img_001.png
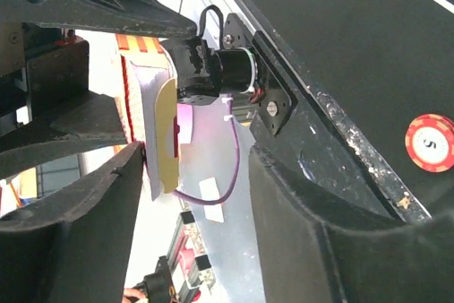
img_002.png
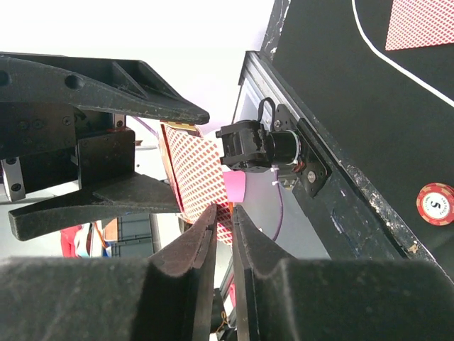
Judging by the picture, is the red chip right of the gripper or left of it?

Right.

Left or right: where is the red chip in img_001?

Right.

